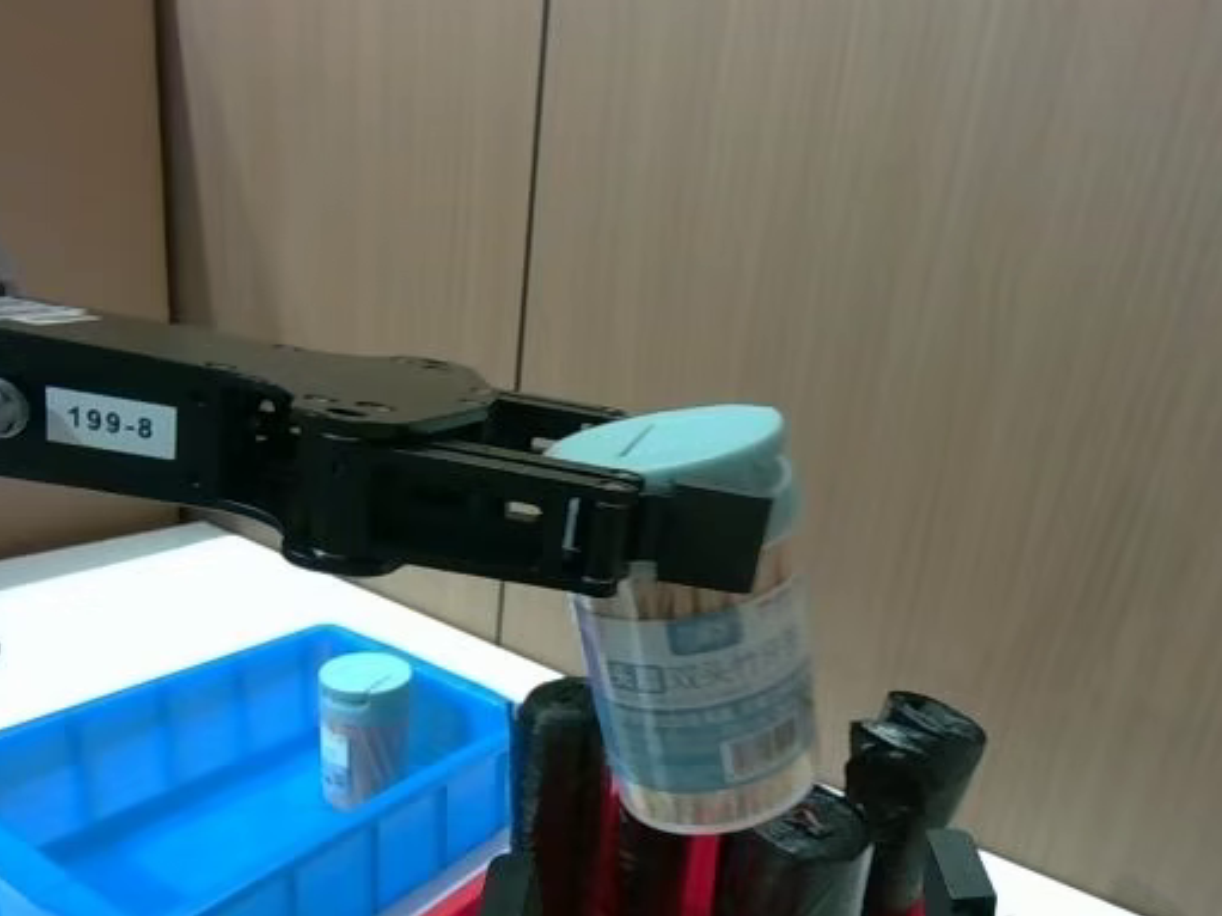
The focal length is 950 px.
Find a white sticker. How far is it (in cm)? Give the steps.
Location: (115, 424)
Edge pixels: (47, 414), (175, 433)
Apparent size = sqrt((175 - 47)^2 + (433 - 414)^2) = 129 px
True size: about 2.0 cm
Distance = focal length * true size / apparent size = 950 * 2.0 / 129 = 14.7 cm
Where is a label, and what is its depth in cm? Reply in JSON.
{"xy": [711, 704], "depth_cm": 18.4}
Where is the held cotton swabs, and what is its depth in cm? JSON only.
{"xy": [680, 601], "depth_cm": 17.5}
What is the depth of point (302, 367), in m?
0.173
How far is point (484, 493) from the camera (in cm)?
14.7
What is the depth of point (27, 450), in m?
0.155
